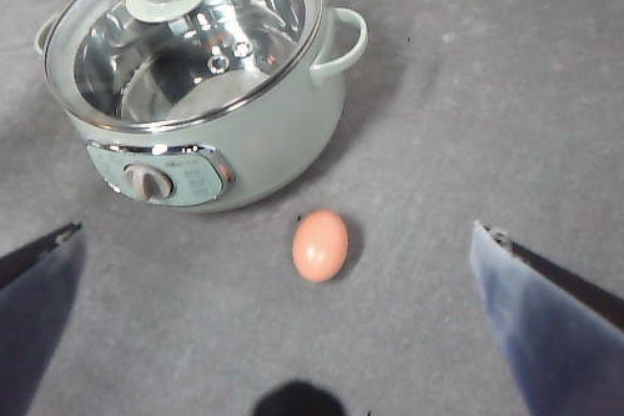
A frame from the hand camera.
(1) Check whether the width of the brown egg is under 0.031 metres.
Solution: no
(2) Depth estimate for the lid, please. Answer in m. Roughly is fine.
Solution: 0.54 metres, roughly.
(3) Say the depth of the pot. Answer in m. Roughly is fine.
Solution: 0.56 metres from the camera.
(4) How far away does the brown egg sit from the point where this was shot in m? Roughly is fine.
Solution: It's 0.43 metres away.
